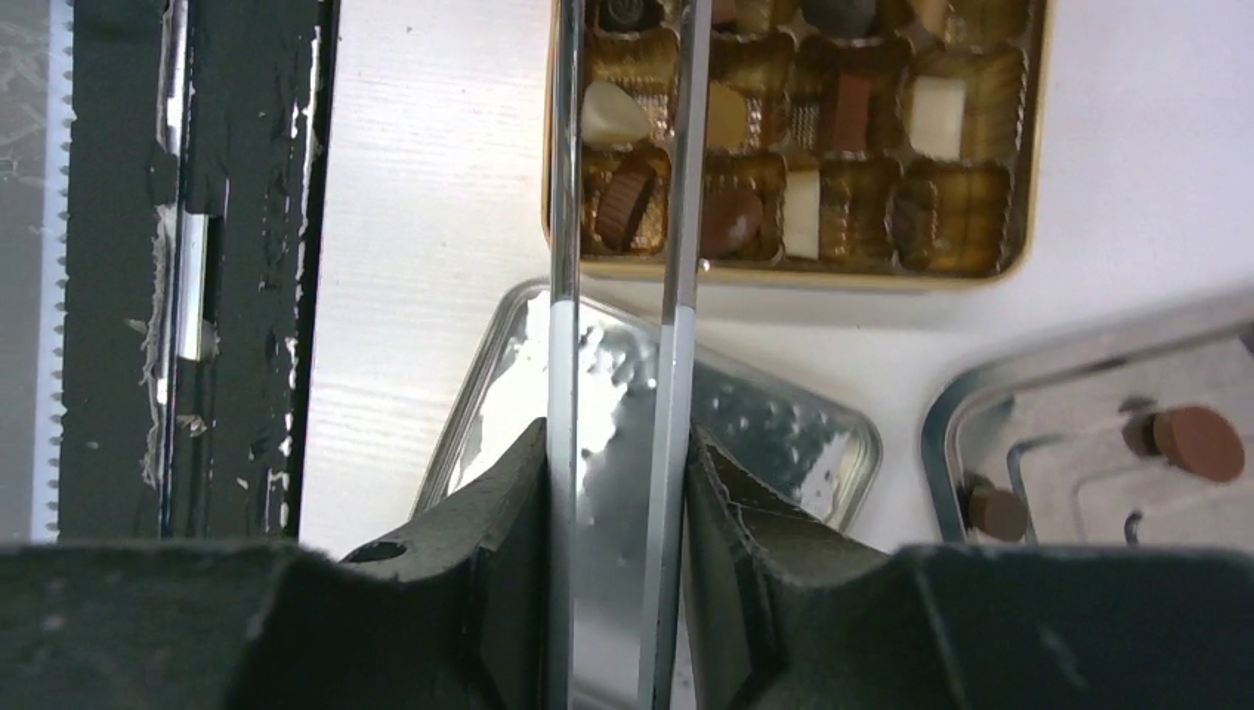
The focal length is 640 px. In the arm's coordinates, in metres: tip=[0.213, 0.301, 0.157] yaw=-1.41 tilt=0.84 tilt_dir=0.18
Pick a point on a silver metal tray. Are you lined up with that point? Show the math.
Silver metal tray: pixel (1029, 420)
Going straight down, the gripper lands at: (627, 379)
Error right in the picture: about 0.185 m
Error up in the picture: about -0.018 m
Picture right, in the arm's axes = (cos(yaw), sin(yaw)) = (cos(-1.41), sin(-1.41)) = (0.160, -0.987)
Picture up, in the arm's axes = (-sin(yaw), cos(yaw)) = (0.987, 0.160)
Move = error right * picture right + error up * picture up = 0.185 * (0.160, -0.987) + (-0.018) * (0.987, 0.160) = (0.012, -0.185) m
Goal = tip + move = (0.213, 0.301) + (0.012, -0.185) = (0.225, 0.116) m
Length of the move = sqrt(0.012^2 + (-0.185)^2) = 0.185 m
Lined up (within 0.02 m)? 0.185 >= 0.02, so no
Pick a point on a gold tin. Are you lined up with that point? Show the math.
Gold tin: pixel (924, 221)
Going straight down, the gripper lands at: (627, 379)
Error right in the picture: about 0.116 m
Error up in the picture: about 0.066 m
Picture right, in the arm's axes = (cos(yaw), sin(yaw)) = (cos(-1.41), sin(-1.41)) = (0.160, -0.987)
Picture up, in the arm's axes = (-sin(yaw), cos(yaw)) = (0.987, 0.160)
Move = error right * picture right + error up * picture up = 0.116 * (0.160, -0.987) + 0.066 * (0.987, 0.160) = (0.084, -0.104) m
Goal = tip + move = (0.213, 0.301) + (0.084, -0.104) = (0.297, 0.197) m
Length of the move = sqrt(0.084^2 + (-0.104)^2) = 0.134 m
Lined up (within 0.02 m)? 0.134 >= 0.02, so no
